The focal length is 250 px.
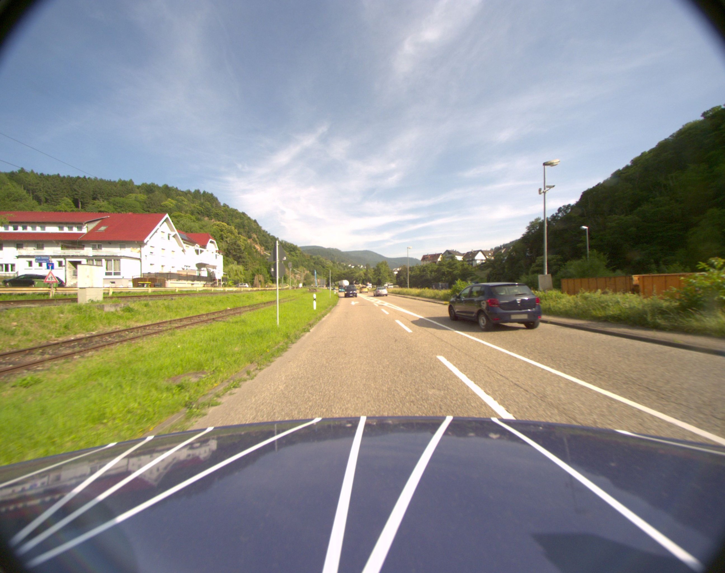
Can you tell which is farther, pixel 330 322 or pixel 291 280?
pixel 291 280

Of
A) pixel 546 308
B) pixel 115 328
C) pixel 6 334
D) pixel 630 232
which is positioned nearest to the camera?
pixel 546 308

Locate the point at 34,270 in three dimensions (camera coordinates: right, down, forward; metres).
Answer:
(-41.33, -2.29, 31.93)

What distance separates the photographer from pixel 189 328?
10202mm

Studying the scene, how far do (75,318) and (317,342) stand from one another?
9.03 m

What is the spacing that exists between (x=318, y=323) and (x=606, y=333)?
10.2m

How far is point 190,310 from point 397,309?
13.1 metres

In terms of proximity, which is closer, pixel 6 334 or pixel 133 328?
pixel 6 334

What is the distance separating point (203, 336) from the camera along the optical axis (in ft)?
28.1

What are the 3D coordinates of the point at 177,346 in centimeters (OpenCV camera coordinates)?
(-538, 165, 733)

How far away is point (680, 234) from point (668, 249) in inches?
249

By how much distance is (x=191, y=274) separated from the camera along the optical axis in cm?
4182

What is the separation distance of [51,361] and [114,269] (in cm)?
3657

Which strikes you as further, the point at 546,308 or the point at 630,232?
the point at 630,232

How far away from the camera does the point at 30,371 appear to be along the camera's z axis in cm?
504

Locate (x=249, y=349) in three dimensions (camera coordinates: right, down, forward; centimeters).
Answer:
(-294, 155, 658)

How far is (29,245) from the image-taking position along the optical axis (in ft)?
105

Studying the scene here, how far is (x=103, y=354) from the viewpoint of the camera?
632cm

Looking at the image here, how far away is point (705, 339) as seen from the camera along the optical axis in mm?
5837

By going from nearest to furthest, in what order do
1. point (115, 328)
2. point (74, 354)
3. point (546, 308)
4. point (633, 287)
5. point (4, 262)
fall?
1. point (546, 308)
2. point (74, 354)
3. point (115, 328)
4. point (633, 287)
5. point (4, 262)

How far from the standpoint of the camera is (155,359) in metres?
5.93

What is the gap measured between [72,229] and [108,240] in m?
6.46

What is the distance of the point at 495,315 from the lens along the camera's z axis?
282 inches
